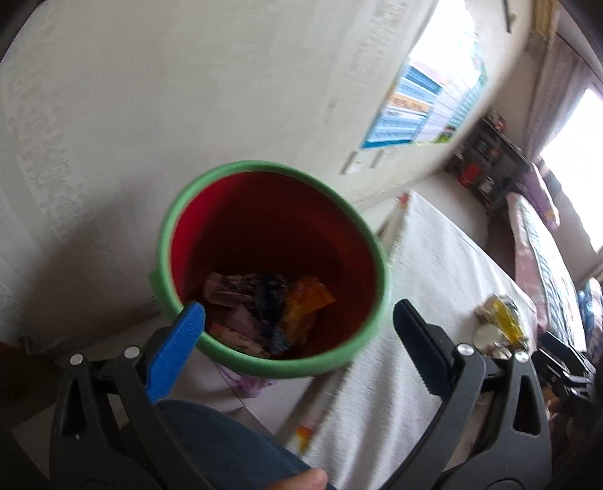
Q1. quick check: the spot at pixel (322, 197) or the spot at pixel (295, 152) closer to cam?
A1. The spot at pixel (322, 197), it seems.

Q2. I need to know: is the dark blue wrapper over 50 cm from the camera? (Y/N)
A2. N

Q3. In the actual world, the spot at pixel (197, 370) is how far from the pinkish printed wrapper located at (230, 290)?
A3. 32.1 cm

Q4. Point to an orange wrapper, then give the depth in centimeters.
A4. (307, 305), 32.6 cm

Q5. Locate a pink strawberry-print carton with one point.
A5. I can't tell, because I don't see any pink strawberry-print carton.

